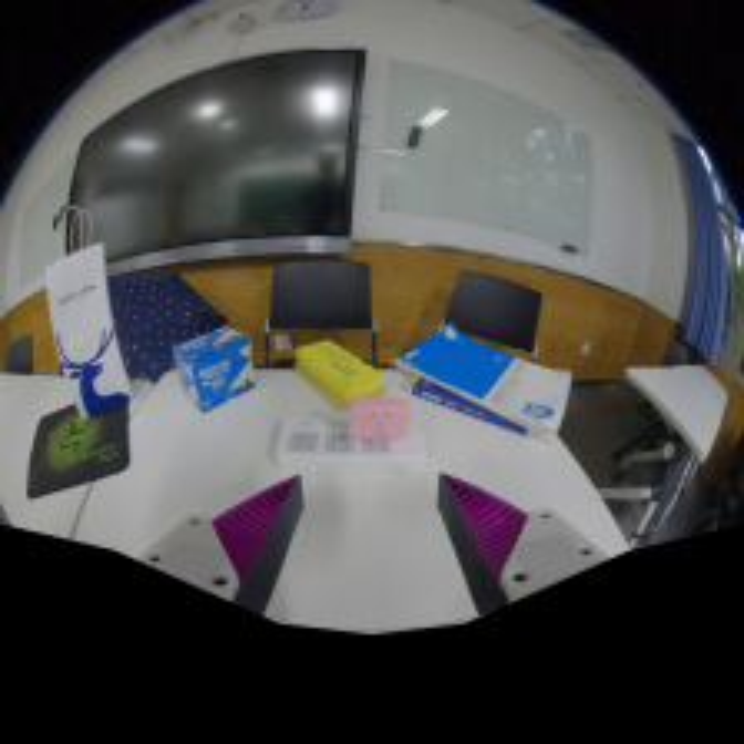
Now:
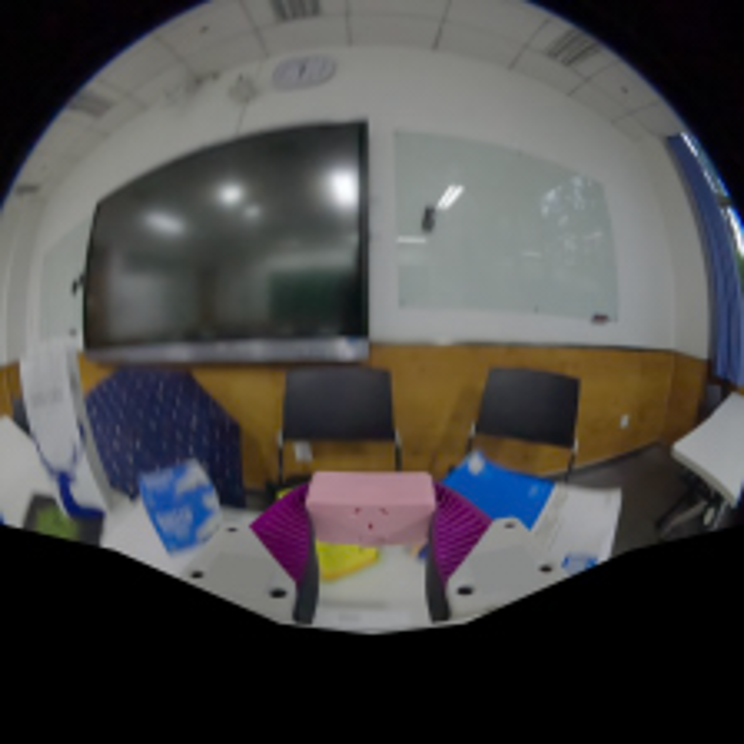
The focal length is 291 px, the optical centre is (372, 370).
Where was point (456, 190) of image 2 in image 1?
[442, 112]
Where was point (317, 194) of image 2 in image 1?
[311, 109]
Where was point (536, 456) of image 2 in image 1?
hidden
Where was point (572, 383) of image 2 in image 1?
[536, 296]
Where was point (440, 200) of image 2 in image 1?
[423, 118]
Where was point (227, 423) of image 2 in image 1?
[214, 317]
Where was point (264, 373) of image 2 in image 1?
[248, 269]
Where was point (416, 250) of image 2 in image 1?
[400, 162]
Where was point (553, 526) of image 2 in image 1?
[514, 383]
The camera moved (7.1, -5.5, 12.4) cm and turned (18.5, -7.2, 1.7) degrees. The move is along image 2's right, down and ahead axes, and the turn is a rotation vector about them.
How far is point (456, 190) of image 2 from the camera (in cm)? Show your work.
In image 1: (442, 112)
Lens distortion: too large to triangulate
Depth by eye ≈ 119.9 cm
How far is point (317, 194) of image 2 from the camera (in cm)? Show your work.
In image 1: (311, 109)
Lens distortion: too large to triangulate
Depth by eye ≈ 108.1 cm
